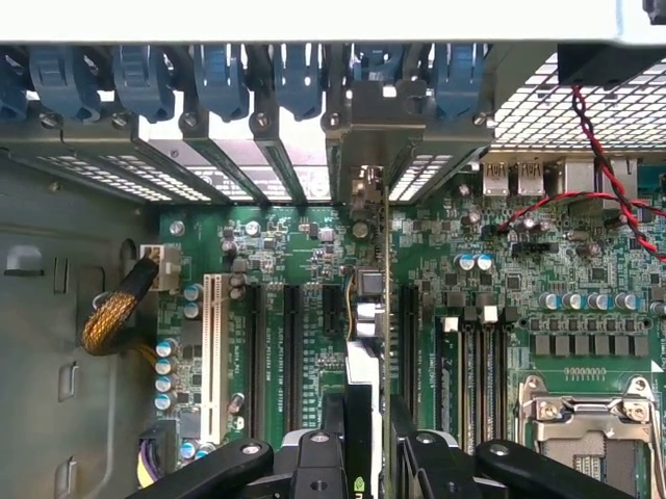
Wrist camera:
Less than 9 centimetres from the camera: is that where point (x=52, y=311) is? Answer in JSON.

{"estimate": false}

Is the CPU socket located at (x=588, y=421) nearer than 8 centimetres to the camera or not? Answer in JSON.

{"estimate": false}

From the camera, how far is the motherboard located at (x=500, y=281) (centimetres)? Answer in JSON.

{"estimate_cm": 22.0}

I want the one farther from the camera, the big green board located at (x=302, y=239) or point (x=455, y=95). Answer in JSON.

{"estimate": "big green board located at (x=302, y=239)"}

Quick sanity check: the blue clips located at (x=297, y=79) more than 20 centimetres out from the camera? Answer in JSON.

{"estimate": false}

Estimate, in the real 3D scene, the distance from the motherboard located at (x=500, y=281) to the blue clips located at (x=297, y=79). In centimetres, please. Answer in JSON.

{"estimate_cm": 16.6}

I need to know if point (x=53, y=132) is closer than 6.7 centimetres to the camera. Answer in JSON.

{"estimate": false}

